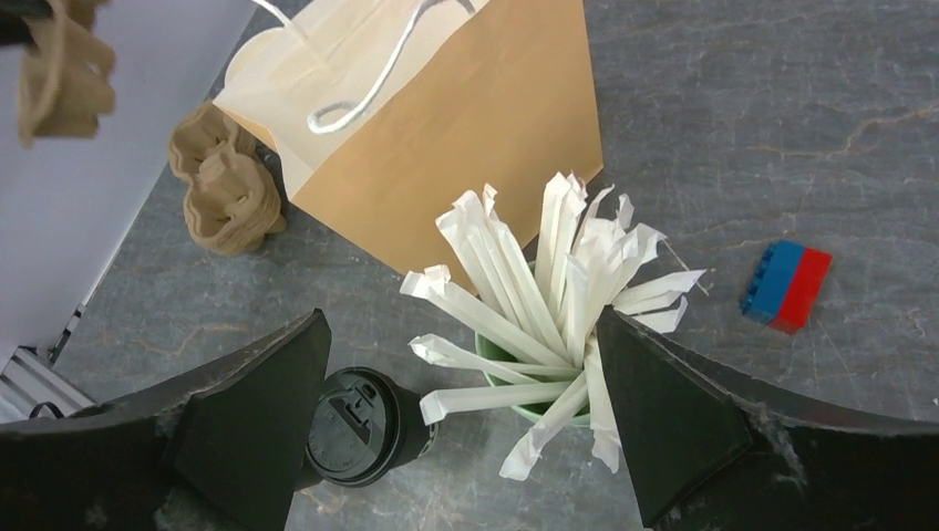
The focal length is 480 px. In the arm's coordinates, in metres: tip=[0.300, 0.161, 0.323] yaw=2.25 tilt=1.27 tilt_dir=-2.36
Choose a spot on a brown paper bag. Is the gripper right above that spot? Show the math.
Brown paper bag: pixel (477, 118)
Where the gripper would land: (551, 386)
Gap right in the image: about -0.026 m
Gap up in the image: about 0.159 m
Image right, in the arm's axes = (cos(yaw), sin(yaw)) = (cos(2.25), sin(2.25)) = (-0.628, 0.778)
Image up, in the arm's axes = (-sin(yaw), cos(yaw)) = (-0.778, -0.628)
Move = gap right * image right + gap up * image up = -0.026 * (-0.628, 0.778) + 0.159 * (-0.778, -0.628) = (-0.107, -0.120) m
Goal = tip + move = (0.300, 0.161) + (-0.107, -0.120) = (0.193, 0.041) m
Length of the move = sqrt((-0.107)^2 + (-0.120)^2) = 0.161 m
Lined up (within 0.02 m)? 0.161 >= 0.02, so no
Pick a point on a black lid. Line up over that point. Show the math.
Black lid: pixel (353, 431)
Where the gripper would land: (551, 386)
Gap right in the image: about -0.154 m
Gap up in the image: about -0.026 m
Image right, in the arm's axes = (cos(yaw), sin(yaw)) = (cos(2.25), sin(2.25)) = (-0.628, 0.778)
Image up, in the arm's axes = (-sin(yaw), cos(yaw)) = (-0.778, -0.628)
Move = gap right * image right + gap up * image up = -0.154 * (-0.628, 0.778) + (-0.026) * (-0.778, -0.628) = (0.117, -0.103) m
Goal = tip + move = (0.300, 0.161) + (0.117, -0.103) = (0.417, 0.058) m
Length of the move = sqrt(0.117^2 + (-0.103)^2) = 0.156 m
Lined up before moving (within 0.02 m)? 0.156 >= 0.02, so no
